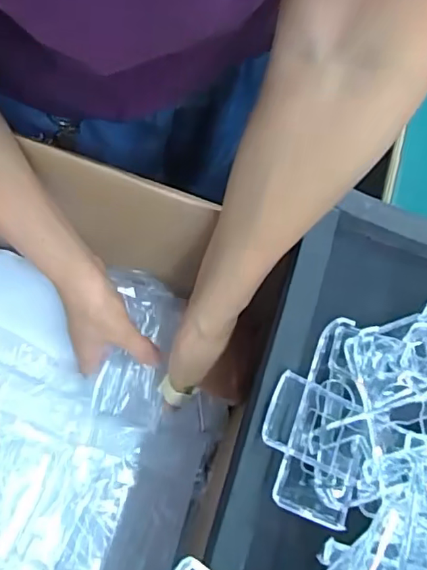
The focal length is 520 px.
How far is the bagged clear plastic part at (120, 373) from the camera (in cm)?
46.3
